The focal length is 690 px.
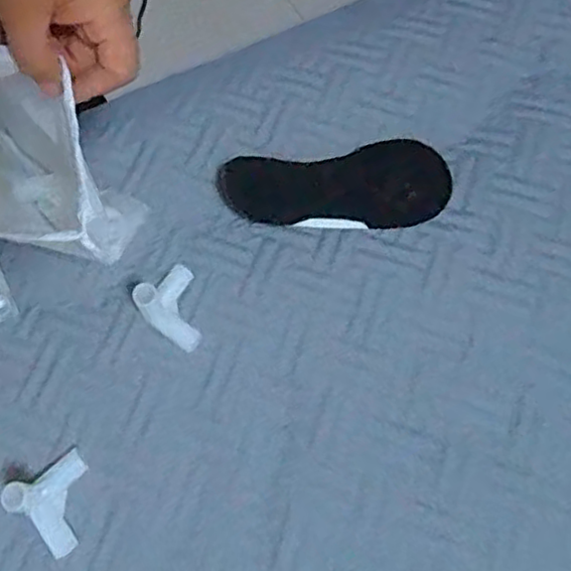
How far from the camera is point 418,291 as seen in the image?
1.986ft

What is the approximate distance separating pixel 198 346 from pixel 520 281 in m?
0.270

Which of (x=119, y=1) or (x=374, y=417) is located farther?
(x=374, y=417)

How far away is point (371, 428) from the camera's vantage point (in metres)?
0.563

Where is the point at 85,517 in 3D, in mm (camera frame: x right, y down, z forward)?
(-149, 168, 525)

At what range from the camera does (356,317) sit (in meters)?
0.591

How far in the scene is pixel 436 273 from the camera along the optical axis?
60.9 cm

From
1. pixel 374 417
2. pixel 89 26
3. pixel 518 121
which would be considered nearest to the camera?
pixel 89 26

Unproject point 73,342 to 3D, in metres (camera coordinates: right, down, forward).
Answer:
(-0.174, 0.046, 0.561)

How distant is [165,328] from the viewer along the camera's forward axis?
1.849 ft

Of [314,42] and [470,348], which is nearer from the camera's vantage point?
[470,348]

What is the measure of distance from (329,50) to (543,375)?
338 millimetres

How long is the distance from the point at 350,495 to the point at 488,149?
32.1 centimetres

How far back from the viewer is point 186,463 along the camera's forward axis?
0.548m

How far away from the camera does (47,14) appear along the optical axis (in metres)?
0.329

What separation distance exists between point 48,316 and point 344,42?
38.2 centimetres

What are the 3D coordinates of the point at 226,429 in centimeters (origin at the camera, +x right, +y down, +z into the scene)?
(-4.8, 10.8, 55.7)

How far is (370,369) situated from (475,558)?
0.140m

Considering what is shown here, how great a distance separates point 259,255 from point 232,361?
9.1 cm

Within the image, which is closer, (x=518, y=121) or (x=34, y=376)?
(x=34, y=376)

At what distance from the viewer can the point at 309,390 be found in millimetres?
569

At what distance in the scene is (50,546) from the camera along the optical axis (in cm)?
51.2

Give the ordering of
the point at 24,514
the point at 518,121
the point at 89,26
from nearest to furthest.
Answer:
the point at 89,26, the point at 24,514, the point at 518,121
